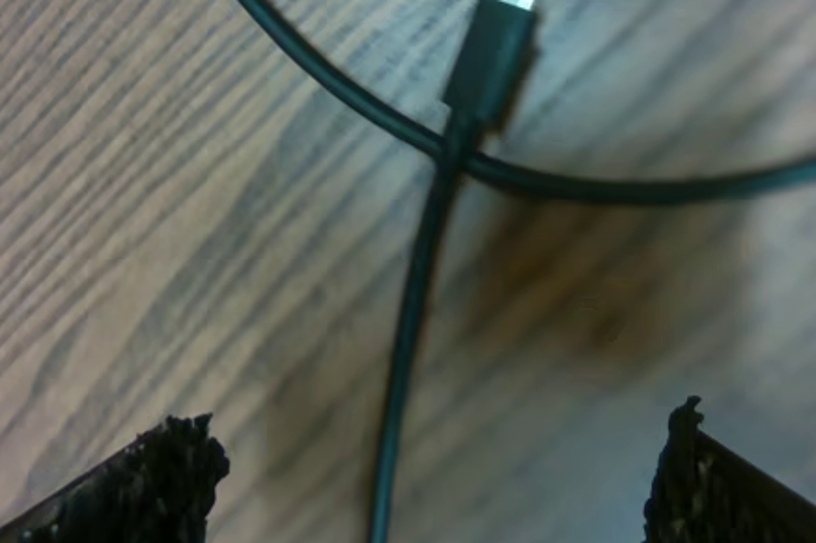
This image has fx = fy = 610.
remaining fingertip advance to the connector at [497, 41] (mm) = 39
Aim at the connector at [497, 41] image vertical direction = up
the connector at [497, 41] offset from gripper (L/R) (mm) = right 10
